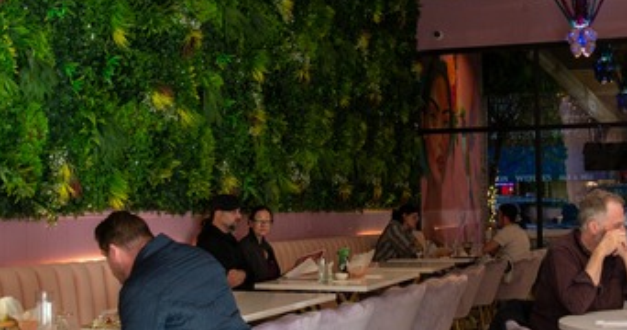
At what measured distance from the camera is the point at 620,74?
43.8ft

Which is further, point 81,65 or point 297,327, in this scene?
point 81,65

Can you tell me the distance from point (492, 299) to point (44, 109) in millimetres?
5178

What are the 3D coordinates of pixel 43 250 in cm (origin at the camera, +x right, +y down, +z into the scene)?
(-166, 53, 647)

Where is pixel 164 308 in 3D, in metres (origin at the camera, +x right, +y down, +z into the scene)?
(-0.61, 0.59, 4.25)

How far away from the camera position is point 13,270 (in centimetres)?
598

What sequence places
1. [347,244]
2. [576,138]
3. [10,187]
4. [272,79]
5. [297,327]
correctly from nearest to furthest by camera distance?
[297,327]
[10,187]
[272,79]
[347,244]
[576,138]

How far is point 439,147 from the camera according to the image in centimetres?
1406

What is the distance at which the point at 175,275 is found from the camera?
4362 mm

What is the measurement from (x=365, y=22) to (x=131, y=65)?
505 cm

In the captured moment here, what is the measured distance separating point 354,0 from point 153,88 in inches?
176

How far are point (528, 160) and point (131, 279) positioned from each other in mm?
10070

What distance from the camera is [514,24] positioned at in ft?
45.1

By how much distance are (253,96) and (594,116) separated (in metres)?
6.31

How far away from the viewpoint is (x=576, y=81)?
13.6 metres

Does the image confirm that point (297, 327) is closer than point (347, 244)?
Yes

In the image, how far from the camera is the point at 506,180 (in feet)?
45.4

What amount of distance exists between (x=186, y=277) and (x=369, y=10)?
766cm

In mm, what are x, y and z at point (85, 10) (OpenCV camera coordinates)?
(-1405, -956, 6484)

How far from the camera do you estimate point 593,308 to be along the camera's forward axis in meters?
5.39

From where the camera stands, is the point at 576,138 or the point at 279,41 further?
the point at 576,138

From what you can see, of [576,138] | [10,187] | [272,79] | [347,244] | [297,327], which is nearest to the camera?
[297,327]

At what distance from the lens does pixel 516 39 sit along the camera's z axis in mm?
13703
